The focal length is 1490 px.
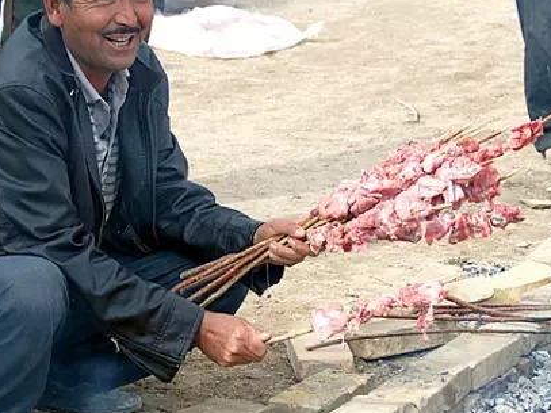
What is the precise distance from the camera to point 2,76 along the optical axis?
159 inches

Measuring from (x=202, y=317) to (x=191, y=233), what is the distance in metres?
0.55

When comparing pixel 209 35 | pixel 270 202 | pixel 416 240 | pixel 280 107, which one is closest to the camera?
pixel 416 240

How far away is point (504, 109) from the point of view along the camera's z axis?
7.95m

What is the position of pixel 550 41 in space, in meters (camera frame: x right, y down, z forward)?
(1.26, -0.76, 6.80)

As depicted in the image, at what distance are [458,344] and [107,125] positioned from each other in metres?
1.19

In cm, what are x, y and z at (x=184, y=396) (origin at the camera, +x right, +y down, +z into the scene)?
(-28, 58, 457)

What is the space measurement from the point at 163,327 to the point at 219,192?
265 cm

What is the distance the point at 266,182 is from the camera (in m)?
6.80

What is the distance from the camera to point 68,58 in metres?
4.15

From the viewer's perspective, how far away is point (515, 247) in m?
5.79

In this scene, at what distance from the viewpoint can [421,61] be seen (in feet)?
30.5

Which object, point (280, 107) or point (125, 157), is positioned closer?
point (125, 157)

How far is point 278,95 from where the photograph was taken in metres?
8.53

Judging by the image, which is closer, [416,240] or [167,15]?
[416,240]

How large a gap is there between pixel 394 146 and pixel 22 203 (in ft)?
11.9

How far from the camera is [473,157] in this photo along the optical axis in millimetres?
3753

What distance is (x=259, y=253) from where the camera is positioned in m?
4.16

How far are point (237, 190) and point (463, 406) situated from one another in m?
2.71

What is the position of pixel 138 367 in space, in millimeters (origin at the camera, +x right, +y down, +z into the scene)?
(-397, 468, 4366)

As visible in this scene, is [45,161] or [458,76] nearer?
[45,161]

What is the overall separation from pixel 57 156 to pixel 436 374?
3.87 ft

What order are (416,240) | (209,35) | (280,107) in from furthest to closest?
(209,35), (280,107), (416,240)
